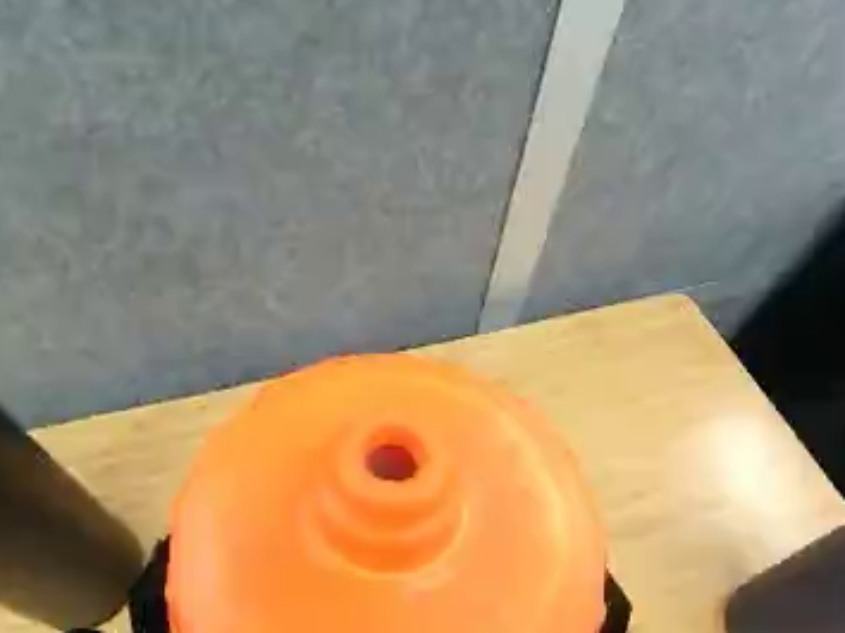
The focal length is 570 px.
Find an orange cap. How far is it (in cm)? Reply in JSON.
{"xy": [385, 588], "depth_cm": 7.3}
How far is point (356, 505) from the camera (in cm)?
7.3
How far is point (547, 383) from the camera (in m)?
0.482
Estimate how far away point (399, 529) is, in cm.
7.3
